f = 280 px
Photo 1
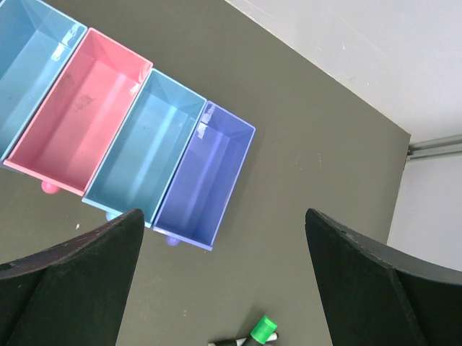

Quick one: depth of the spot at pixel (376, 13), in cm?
38.6cm.
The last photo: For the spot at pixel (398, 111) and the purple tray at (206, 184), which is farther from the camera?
The spot at pixel (398, 111).
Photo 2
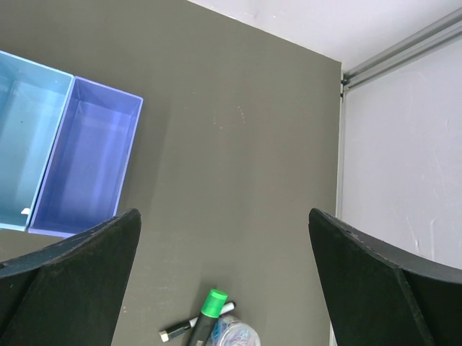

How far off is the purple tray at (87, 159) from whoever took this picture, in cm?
36.0cm.
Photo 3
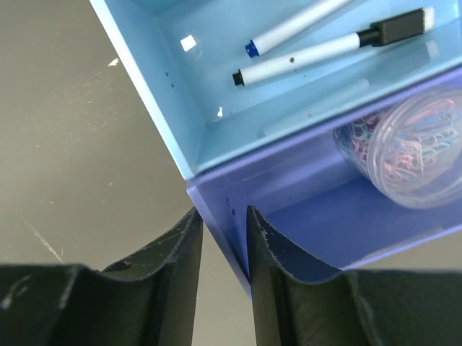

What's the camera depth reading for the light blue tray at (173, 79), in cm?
14.4cm.
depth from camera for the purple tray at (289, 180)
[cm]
19.2cm.
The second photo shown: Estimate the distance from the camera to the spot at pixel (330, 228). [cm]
11.9cm.
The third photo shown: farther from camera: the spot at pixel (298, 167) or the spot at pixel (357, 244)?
The spot at pixel (298, 167).
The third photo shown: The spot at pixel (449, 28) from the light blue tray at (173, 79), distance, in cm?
15.1cm.
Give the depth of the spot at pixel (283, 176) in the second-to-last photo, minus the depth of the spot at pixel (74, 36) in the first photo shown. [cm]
15.3cm.
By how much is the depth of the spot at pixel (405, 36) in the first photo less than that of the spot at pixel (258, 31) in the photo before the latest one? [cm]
8.8cm.
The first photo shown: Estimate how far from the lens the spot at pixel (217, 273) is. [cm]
40.8cm.
